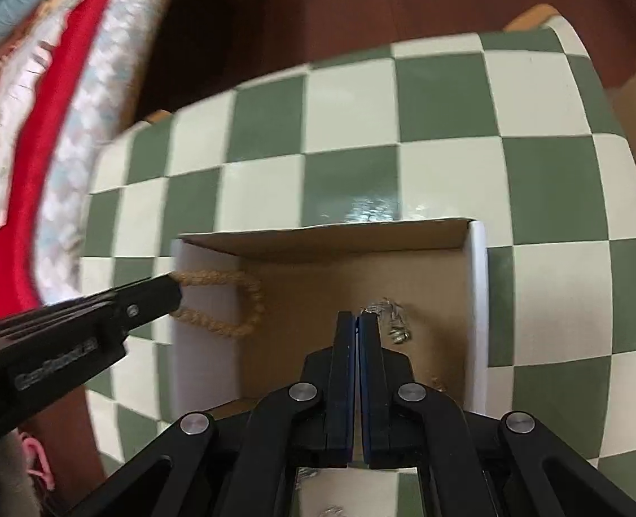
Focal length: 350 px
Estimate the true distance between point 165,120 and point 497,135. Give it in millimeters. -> 324 millimeters
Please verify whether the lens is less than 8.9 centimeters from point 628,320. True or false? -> false
